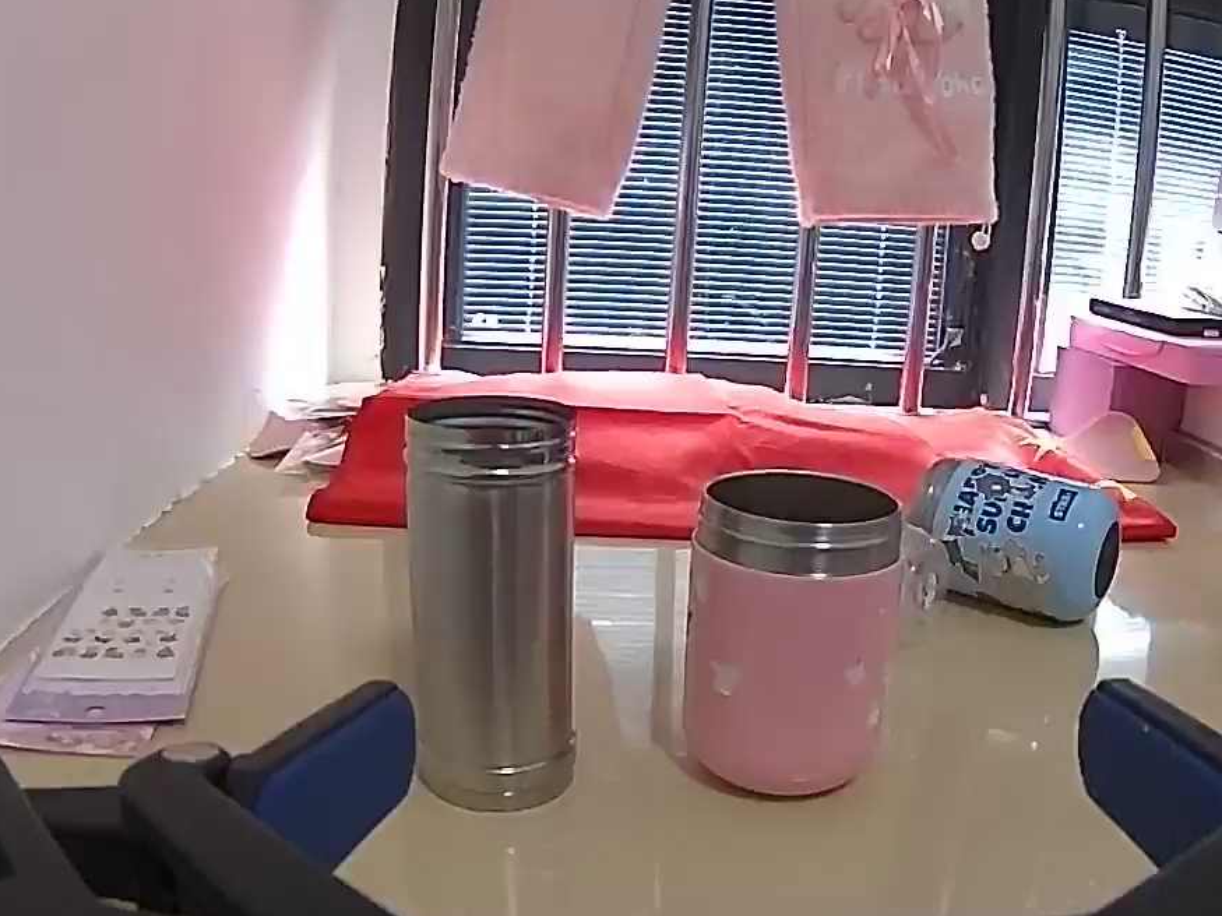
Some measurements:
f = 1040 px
> Turning the picture a quarter turn counterclockwise, is the tall steel cup seen at <493, 601> then above or below the light blue cup seen at <1017, 538>?
Below
> Putting the pink cup seen at <786, 633> into the spot the light blue cup seen at <1017, 538> currently occupies means moving it which way in the image, right or left?
Right
> Suppose you list the objects from nearest to farthest relative to the camera. Is the light blue cup seen at <1017, 538> listed later than the tall steel cup seen at <493, 601>?
Yes
> If a text caption were centered exactly between the pink cup seen at <786, 633> and the tall steel cup seen at <493, 601>, on which side of the caption would the tall steel cup seen at <493, 601> be: right or left?
Left
> First claim: the light blue cup seen at <1017, 538> is not nearer the camera than the tall steel cup seen at <493, 601>. Second claim: the tall steel cup seen at <493, 601> is not nearer the camera than the light blue cup seen at <1017, 538>. Which is mistaken, the first claim or the second claim?
The second claim
